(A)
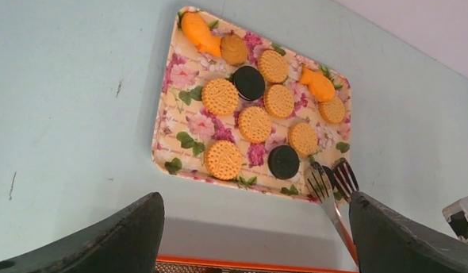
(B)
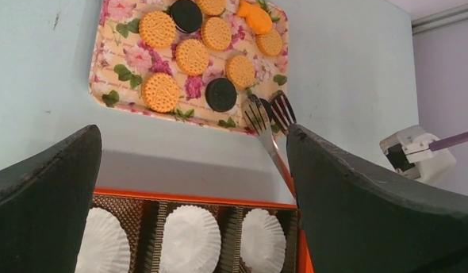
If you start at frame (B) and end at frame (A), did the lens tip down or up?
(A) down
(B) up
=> (B) up
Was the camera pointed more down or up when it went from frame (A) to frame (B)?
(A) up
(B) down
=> (B) down
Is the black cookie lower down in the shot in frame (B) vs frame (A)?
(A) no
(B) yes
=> (A) no
